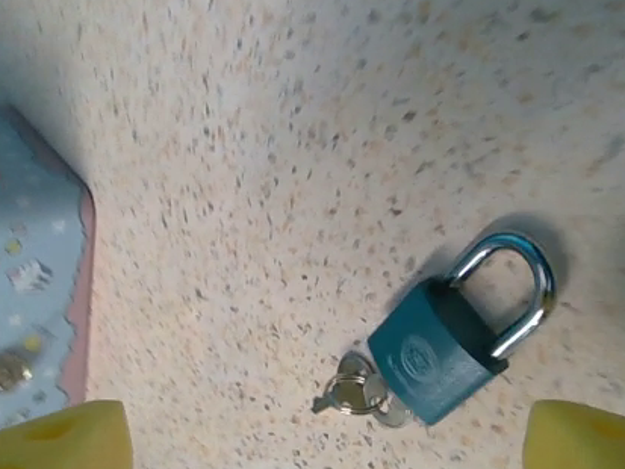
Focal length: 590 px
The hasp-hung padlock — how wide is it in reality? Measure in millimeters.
Close to 24 mm.
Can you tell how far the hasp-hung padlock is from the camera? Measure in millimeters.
Its depth is about 123 mm.
